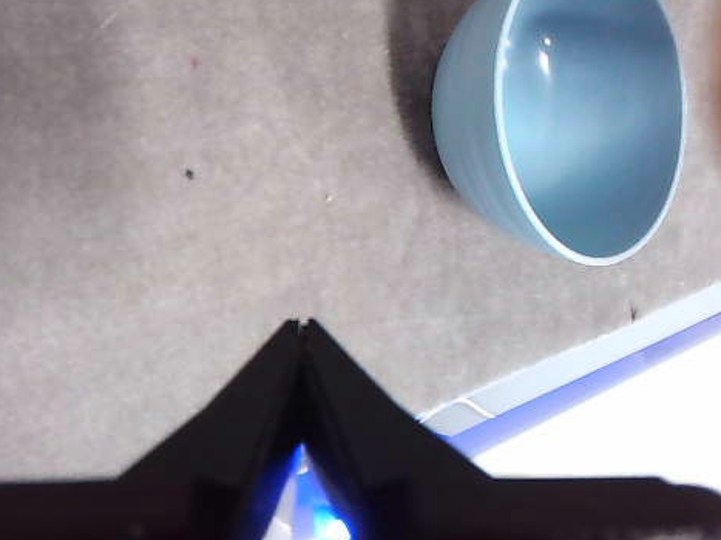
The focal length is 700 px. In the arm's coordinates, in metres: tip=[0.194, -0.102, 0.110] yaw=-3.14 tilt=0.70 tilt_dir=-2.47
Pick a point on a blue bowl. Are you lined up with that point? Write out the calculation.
Blue bowl: at (558, 91)
Where the gripper would land, going straight down: (107, 317)
Error right in the picture ≈ 0.208 m
Error up in the picture ≈ 0.091 m
Picture right, in the arm's axes = (cos(yaw), sin(yaw)) = (cos(-3.14), sin(-3.14)) = (-1.000, -0.002)
Picture up, in the arm's axes = (-sin(yaw), cos(yaw)) = (0.002, -1.000)
Move = error right · picture right + error up · picture up = 0.208 · (-1.000, -0.002) + 0.091 · (0.002, -1.000) = (-0.208, -0.091) m
Target = tip + move = (0.194, -0.102) + (-0.208, -0.091) = (-0.014, -0.193) m
Distance to move = √((-0.208)² + (-0.091)²) = 0.227 m
Lined up (within 0.02 m)? 0.227 ≥ 0.02, so no
